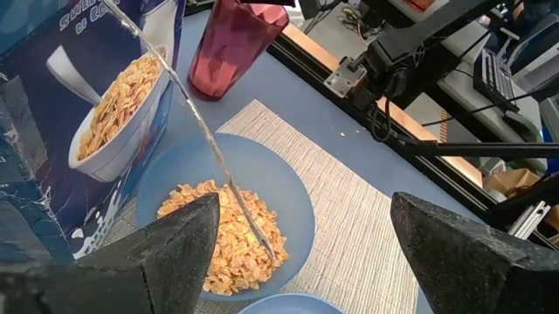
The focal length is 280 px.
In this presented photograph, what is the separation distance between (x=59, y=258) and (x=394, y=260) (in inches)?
15.53

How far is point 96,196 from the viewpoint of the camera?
0.673 feet

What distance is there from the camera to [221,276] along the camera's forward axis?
256 mm

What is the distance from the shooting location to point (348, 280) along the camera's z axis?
359 mm

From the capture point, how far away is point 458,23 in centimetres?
48.6

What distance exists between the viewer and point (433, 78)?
31.15 inches

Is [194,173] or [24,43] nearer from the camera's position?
[24,43]

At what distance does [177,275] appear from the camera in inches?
2.95

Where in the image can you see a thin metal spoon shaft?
[212, 142]

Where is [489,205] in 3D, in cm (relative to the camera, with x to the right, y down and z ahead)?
(44.2, 9.7, 59.4)

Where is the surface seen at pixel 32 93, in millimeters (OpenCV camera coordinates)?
(-98, -26, 110)

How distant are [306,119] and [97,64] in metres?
0.399

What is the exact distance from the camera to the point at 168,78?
275 mm

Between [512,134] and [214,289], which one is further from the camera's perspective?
[512,134]

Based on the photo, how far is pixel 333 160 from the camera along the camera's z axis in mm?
482

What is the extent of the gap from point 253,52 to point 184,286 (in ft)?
1.135

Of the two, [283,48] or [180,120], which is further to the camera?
[283,48]

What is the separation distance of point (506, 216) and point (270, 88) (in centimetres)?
53.2
